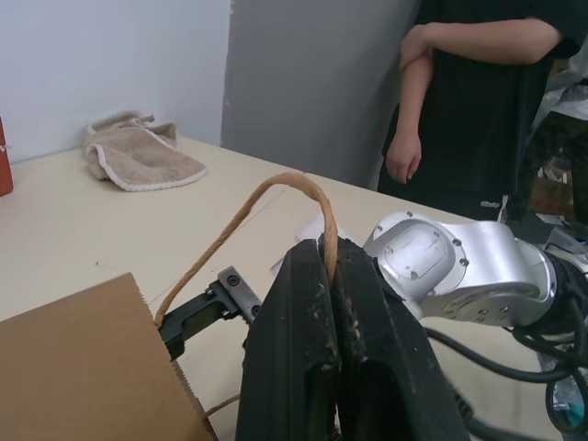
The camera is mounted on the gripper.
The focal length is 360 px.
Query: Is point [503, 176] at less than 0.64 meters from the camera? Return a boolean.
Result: false
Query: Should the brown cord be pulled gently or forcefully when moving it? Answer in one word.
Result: Gently
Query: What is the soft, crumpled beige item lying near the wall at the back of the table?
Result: It is a cloth that looks like a small towel.
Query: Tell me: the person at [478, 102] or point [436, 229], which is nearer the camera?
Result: point [436, 229]
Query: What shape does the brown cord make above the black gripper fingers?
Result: It makes a curved arch that bends over and down toward the fingers.
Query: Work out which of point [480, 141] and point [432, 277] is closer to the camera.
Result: point [432, 277]
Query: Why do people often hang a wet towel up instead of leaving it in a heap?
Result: So it dries faster
